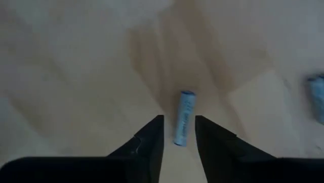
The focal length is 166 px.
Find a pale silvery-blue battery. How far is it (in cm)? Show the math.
Position in the image: (184, 118)
Edge pixels: (177, 145), (189, 91)
Span in pixels = sqrt((189 - 177)**2 + (145 - 91)**2) = 55 px
Real span ~ 4.6 cm
Depth = focal length * real span / span in pixels = 166 * 4.6 / 55 = 13.9 cm
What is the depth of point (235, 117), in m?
0.137
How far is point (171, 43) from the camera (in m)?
0.118
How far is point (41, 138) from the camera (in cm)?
13.1
